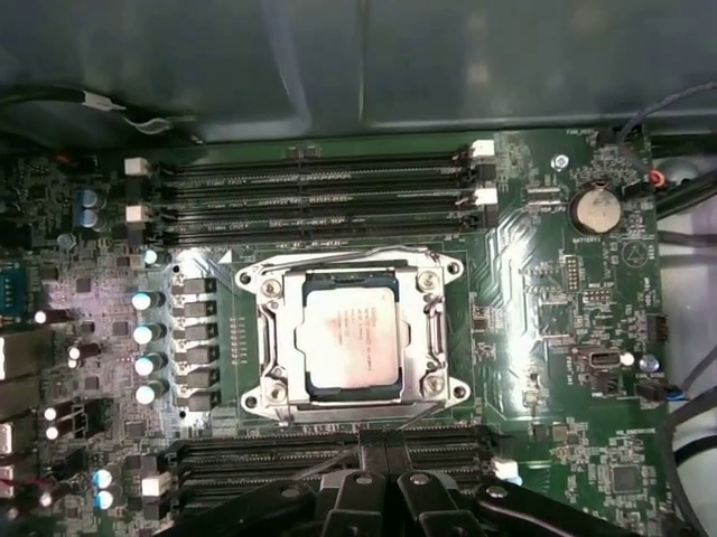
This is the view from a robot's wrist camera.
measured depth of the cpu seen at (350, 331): 19.4 centimeters.
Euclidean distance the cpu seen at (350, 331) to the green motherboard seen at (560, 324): 9.6 centimeters.
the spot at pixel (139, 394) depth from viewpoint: 19.3 centimeters.
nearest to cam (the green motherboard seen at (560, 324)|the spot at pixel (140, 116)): The spot at pixel (140, 116).
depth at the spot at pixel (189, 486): 19.5 centimeters.
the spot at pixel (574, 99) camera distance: 17.7 centimeters.
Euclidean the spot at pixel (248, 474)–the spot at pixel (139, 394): 5.9 centimeters.
